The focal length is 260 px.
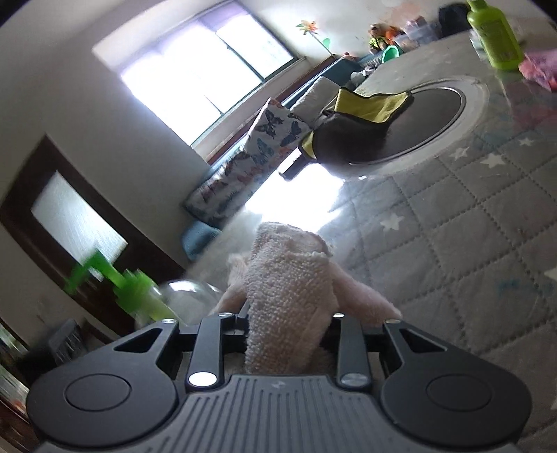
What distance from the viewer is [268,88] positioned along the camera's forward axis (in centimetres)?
269.8

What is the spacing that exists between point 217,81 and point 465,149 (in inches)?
122.77

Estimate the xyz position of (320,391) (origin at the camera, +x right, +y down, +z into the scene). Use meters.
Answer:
(0.010, 0.035, 0.053)

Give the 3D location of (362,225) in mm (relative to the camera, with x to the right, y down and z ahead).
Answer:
(84, -16, 249)

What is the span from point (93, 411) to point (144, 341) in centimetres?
3.6

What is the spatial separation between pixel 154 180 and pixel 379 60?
2364mm

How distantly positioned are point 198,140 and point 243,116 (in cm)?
56.3

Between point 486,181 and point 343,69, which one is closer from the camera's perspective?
point 486,181

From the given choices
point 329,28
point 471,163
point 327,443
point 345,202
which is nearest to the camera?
point 327,443

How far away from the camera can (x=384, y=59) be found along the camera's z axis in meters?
1.817

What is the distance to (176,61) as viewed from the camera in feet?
7.594

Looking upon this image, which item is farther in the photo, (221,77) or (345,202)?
(221,77)

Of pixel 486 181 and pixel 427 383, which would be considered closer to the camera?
pixel 427 383

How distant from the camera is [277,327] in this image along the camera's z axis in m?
0.092

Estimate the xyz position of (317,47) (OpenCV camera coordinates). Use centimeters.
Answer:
(48.1, -237.3, 250.4)

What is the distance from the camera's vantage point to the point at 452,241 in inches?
6.21

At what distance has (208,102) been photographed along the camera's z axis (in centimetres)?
259.6

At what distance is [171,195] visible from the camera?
1.915 m

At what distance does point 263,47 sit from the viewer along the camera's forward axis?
269.2 cm

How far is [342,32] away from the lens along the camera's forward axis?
2.084 metres

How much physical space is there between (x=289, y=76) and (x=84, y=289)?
10.708ft

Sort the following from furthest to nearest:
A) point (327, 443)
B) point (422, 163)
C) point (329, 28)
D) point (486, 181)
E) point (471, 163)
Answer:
point (329, 28) > point (422, 163) > point (471, 163) > point (486, 181) > point (327, 443)

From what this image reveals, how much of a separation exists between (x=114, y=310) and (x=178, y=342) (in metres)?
2.462
